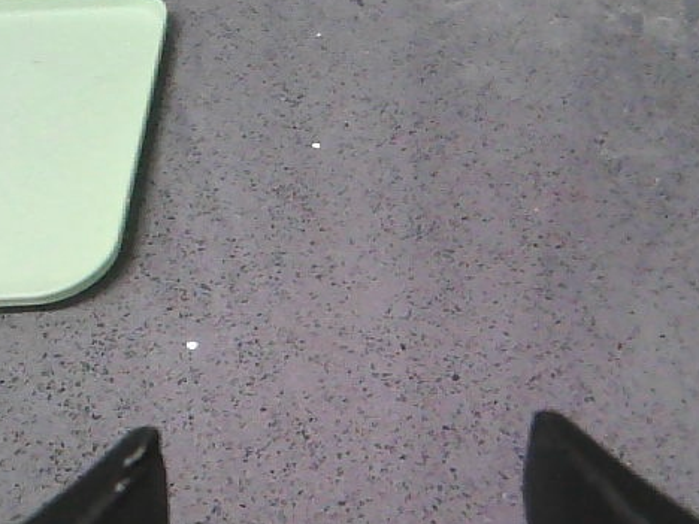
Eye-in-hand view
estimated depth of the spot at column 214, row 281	34.9cm.
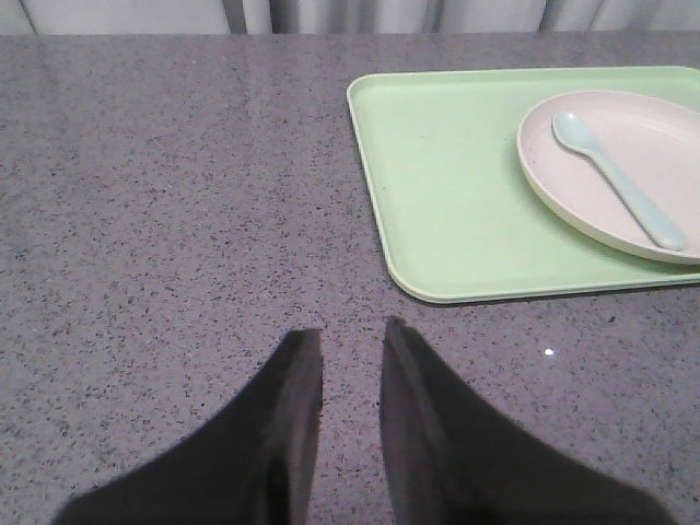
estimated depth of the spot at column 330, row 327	33.1cm.
